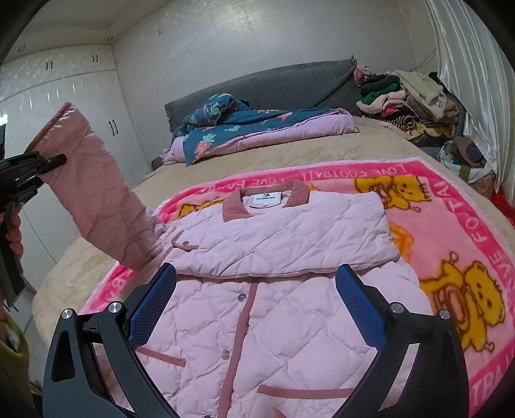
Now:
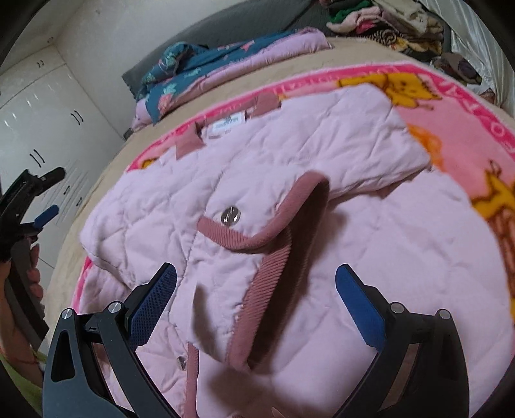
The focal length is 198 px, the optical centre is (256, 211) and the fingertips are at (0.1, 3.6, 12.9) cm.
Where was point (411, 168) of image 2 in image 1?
[381, 259]
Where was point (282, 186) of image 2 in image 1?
[307, 263]
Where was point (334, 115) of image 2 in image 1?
[344, 219]
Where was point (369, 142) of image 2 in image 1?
[360, 242]
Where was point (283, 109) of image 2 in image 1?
[311, 203]
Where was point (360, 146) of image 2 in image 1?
[354, 244]
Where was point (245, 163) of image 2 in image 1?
[283, 241]
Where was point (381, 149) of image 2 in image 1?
[366, 247]
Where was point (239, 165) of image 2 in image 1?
[279, 241]
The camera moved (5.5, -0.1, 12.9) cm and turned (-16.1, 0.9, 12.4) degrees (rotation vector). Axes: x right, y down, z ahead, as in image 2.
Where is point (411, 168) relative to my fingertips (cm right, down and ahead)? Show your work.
Same point in image 1: (381, 259)
Lens distortion: large, but it has little effect on this depth
Corrected for the turn = (381, 259) rotated by (16.1, -0.9, -12.4) degrees = (377, 176)
Parallax in x = 377 − 411 = -34 px
Pixels from centre = 377 − 256 = 121 px
Depth = (focal length × move right − pixels from centre × move ahead) ÷ parallax = (198 × 5.5 − 121 × 12.9) ÷ (-34) = (1089 − 1560.9) ÷ (-34) = -471.9 ÷ (-34) = 13.9 cm
Right of the camera ≈ 14.4 cm
Down from the camera ≈ -4.0 cm
From the fingertips = (right, down, depth) − fingertips = (14.4, -4.0, 13.9) − (0.1, 3.6, 12.9) = (14.3, -7.6, 1.0) cm
Is that point where the fingertips would close? no
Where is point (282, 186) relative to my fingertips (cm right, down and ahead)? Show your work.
Same point in image 1: (307, 263)
Lens distortion: too large to triangulate
Depth ≈ 14.5 cm
Right of the camera = (x − centre x) × depth ÷ focal length = (282 − 256) × 14.5 ÷ 198 = 1.9 cm
Down from the camera = (y − centre y) × depth ÷ focal length = (186 − 211) × 14.5 ÷ 198 = -1.8 cm
From the fingertips = (right, down, depth) − fingertips = (1.9, -1.8, 14.5) − (0.1, 3.6, 12.9) = (1.8, -5.4, 1.6) cm
Is that point where the fingertips would close? no
